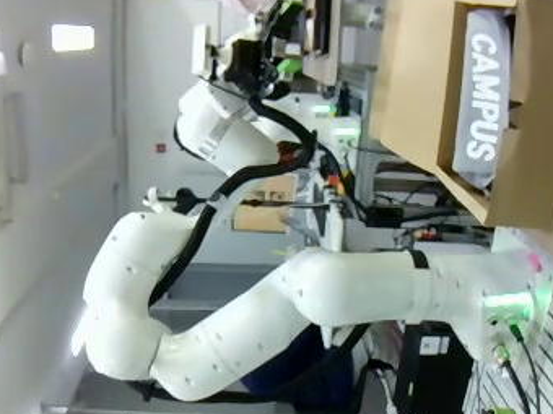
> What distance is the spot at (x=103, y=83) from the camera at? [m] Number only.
4.98
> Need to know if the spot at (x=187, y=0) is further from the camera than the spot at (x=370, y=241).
Yes.
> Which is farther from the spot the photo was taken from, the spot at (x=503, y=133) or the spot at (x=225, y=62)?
spot at (x=225, y=62)
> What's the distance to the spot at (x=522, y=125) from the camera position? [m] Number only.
0.55
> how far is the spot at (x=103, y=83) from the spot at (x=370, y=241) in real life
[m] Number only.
3.31
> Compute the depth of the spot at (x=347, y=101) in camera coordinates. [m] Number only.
2.59
